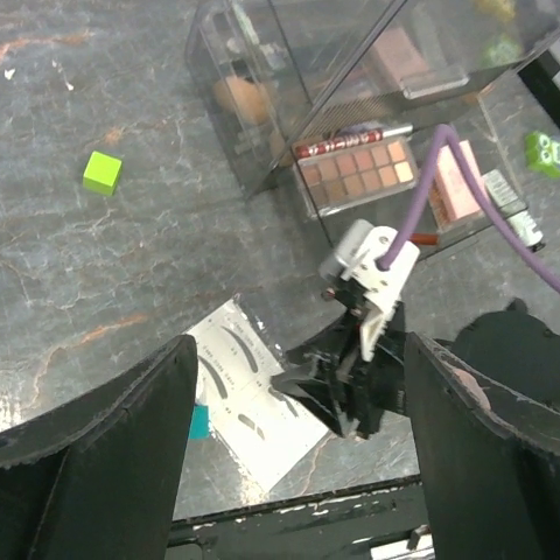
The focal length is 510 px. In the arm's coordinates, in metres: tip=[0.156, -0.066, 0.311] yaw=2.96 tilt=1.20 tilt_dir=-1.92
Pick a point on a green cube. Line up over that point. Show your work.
Green cube: at (103, 168)
Spot straight below the gripper: (160, 399)
Offset right in the picture ≈ -0.063 m
Offset up in the picture ≈ 0.185 m
Picture right, in the arm's axes = (cos(yaw), sin(yaw)) = (cos(2.96), sin(2.96)) = (-0.984, 0.181)
Picture up, in the arm's axes = (-sin(yaw), cos(yaw)) = (-0.181, -0.984)
Move = offset right × picture right + offset up × picture up = -0.063 × (-0.984, 0.181) + 0.185 × (-0.181, -0.984) = (0.029, -0.193) m
Target = tip + move = (0.156, -0.066) + (0.029, -0.193) = (0.185, -0.259) m
Distance to move = √(0.029² + (-0.193)²) = 0.195 m
Already lined up (within 0.02 m)? 0.195 ≥ 0.02, so no
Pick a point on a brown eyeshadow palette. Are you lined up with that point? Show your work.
Brown eyeshadow palette: at (350, 175)
Spot straight below the gripper: (160, 399)
Offset right in the picture ≈ 0.150 m
Offset up in the picture ≈ 0.202 m
Picture right, in the arm's axes = (cos(yaw), sin(yaw)) = (cos(2.96), sin(2.96)) = (-0.984, 0.181)
Picture up, in the arm's axes = (-sin(yaw), cos(yaw)) = (-0.181, -0.984)
Move = offset right × picture right + offset up × picture up = 0.150 × (-0.984, 0.181) + 0.202 × (-0.181, -0.984) = (-0.184, -0.172) m
Target = tip + move = (0.156, -0.066) + (-0.184, -0.172) = (-0.028, -0.238) m
Distance to move = √((-0.184)² + (-0.172)²) = 0.252 m
Lined up (within 0.02 m)? 0.252 ≥ 0.02, so no
